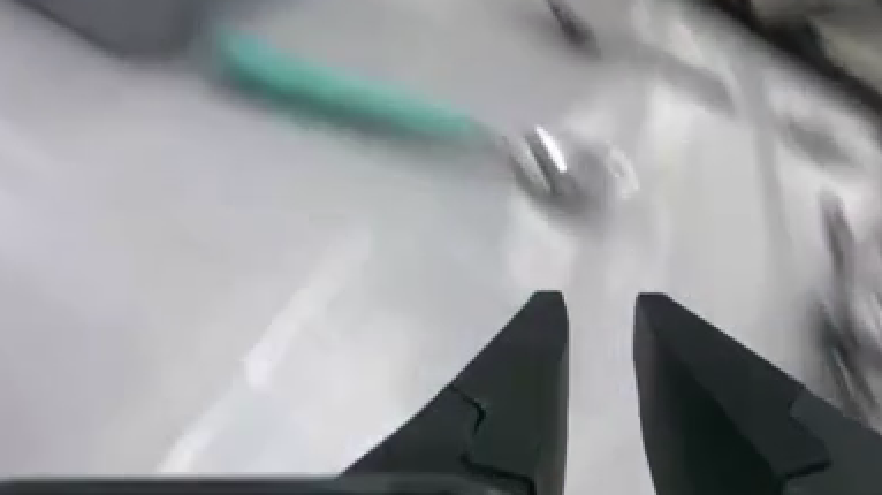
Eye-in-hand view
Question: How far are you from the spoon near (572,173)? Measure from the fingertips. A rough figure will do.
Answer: 24 cm

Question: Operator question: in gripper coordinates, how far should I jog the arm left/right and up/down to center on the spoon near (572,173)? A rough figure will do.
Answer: 1 cm to the right / 5 cm down

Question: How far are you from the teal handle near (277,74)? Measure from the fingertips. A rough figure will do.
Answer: 22 cm

